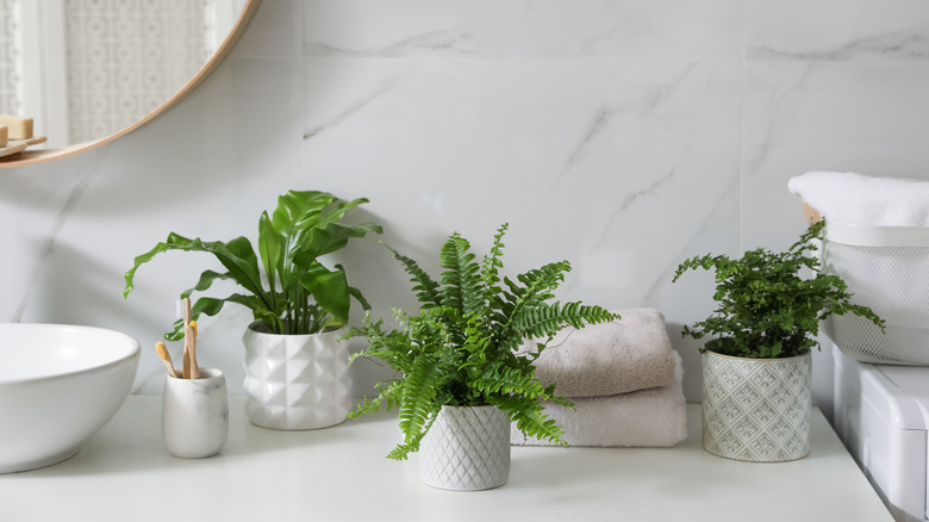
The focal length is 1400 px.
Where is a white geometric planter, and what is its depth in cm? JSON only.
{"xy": [295, 379], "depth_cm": 182.4}
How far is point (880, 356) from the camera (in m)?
1.713
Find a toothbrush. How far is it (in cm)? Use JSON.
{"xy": [187, 339], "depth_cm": 171.9}
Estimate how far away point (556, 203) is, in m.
1.928
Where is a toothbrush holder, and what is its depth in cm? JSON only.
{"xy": [195, 415], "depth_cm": 171.7}
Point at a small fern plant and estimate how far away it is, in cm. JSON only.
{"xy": [471, 341], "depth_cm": 160.8}
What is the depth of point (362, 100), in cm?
193.7
